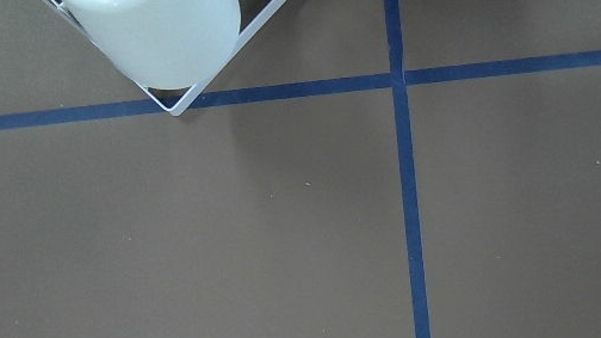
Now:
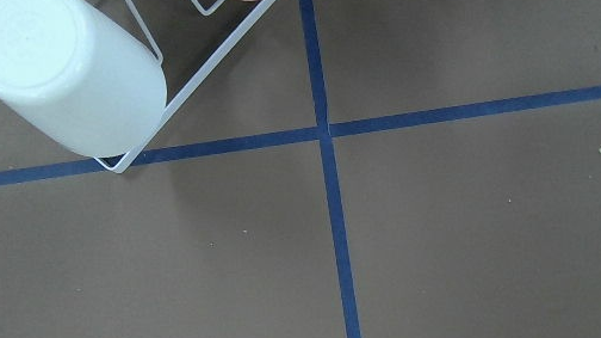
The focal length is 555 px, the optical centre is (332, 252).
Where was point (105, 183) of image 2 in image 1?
[161, 126]
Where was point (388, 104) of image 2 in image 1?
[469, 51]
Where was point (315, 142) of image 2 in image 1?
[388, 90]
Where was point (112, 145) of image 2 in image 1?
[178, 74]
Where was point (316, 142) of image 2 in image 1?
[389, 90]
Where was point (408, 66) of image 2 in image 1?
[493, 10]
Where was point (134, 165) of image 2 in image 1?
[192, 108]
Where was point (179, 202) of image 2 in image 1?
[238, 149]
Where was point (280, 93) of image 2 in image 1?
[352, 35]
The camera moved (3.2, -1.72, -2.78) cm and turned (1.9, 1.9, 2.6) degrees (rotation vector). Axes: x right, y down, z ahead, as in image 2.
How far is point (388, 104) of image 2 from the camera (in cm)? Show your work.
Same point in image 1: (469, 51)
Lens distortion: small
Corrected for the turn = (469, 51) rotated by (-1.9, -1.9, -2.6) degrees = (440, 67)
Disparity in x = 440 - 388 = 52 px
Pixels from centre = 440 - 332 = 108 px
Depth = (focal length * move right - pixels from centre * move ahead) / disparity = (555 * 3.2 - 108 * (-2.78)) / 52 = (1776 - (-300.24)) / 52 = 2076.24 / 52 = 39.9 cm
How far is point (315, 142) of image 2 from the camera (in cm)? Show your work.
Same point in image 1: (388, 90)
Lens distortion: small
Corrected for the turn = (388, 90) rotated by (-1.9, -1.9, -2.6) degrees = (362, 108)
Disparity in x = 362 - 315 = 47 px
Pixels from centre = 362 - 332 = 30 px
Depth = (focal length * move right - pixels from centre * move ahead) / disparity = (555 * 3.2 - 30 * (-2.78)) / 47 = (1776 - (-83.4)) / 47 = 1859.4 / 47 = 39.6 cm
